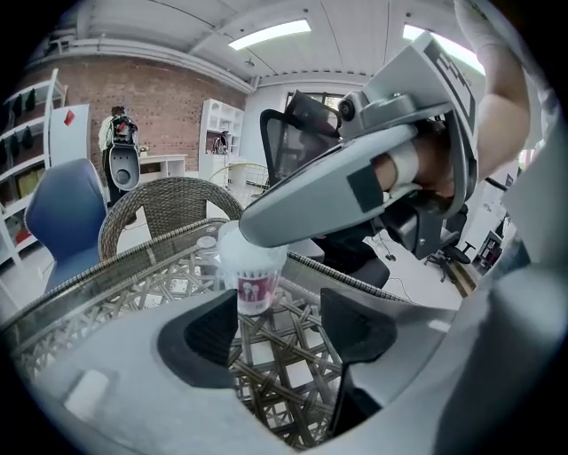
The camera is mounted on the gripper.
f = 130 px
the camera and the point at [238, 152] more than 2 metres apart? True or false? true
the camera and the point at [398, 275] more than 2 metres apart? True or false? false
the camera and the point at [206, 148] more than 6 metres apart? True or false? false
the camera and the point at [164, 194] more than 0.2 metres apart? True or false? true
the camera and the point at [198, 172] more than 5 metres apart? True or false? false
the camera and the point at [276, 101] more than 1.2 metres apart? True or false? true
